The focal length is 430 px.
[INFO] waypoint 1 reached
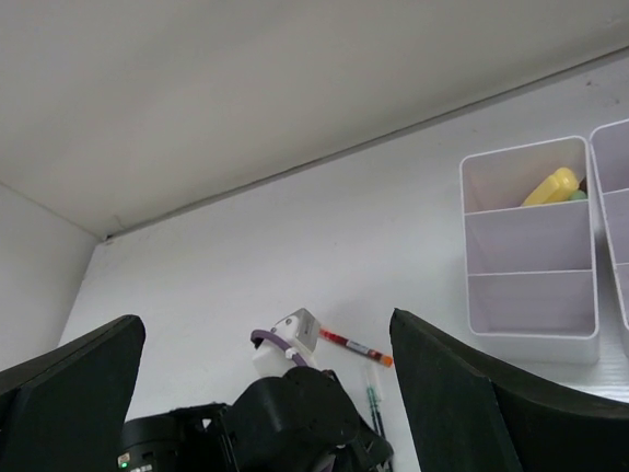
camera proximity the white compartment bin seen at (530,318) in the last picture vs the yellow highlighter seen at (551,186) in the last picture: the yellow highlighter
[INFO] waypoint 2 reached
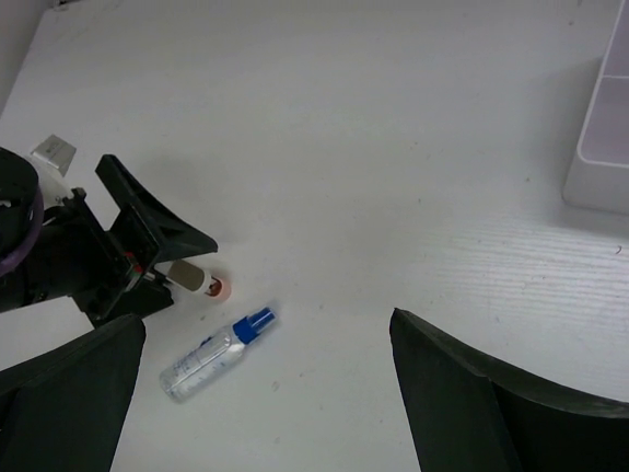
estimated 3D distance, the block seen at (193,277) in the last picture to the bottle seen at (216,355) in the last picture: 8 cm
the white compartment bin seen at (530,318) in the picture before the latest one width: 11 cm
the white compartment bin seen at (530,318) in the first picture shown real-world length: 19 cm
